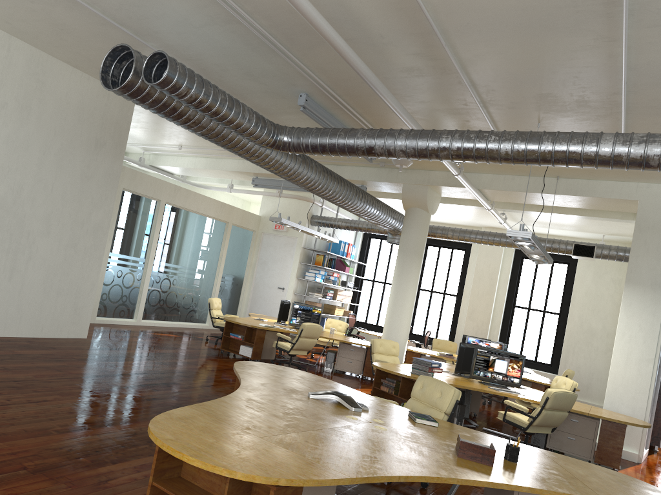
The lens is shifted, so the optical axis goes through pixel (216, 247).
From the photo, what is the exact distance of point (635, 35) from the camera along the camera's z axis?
5.05 metres

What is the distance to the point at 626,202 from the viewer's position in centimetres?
968

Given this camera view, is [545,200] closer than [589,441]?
No

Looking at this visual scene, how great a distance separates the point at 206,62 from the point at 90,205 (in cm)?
344

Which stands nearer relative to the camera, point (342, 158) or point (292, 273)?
point (342, 158)

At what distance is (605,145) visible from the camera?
5399 millimetres

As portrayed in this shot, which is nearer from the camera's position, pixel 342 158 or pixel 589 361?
pixel 342 158

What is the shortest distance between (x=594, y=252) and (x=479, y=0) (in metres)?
9.00

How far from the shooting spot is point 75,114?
9.43 m

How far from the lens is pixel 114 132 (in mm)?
10157

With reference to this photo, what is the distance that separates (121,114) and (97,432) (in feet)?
21.1

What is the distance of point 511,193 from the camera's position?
34.9ft

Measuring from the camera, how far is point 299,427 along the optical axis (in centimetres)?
390

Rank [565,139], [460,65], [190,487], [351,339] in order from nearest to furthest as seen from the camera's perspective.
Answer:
[190,487] < [565,139] < [460,65] < [351,339]

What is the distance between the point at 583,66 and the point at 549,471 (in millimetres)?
4085

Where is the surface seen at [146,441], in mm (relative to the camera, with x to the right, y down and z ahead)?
(-639, 1795, 5280)

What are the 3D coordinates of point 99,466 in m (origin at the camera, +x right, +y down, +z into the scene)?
(-0.91, 1.71, 4.47)

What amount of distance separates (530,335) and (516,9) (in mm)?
20830

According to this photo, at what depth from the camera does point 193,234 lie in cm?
1493

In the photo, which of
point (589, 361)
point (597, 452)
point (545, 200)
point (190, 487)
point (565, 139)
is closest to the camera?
point (190, 487)

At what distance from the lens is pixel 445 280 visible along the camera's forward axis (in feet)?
77.9

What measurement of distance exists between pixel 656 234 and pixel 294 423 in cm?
846

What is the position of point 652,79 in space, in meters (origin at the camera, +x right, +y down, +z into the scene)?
(4.43, -1.70, 5.80)
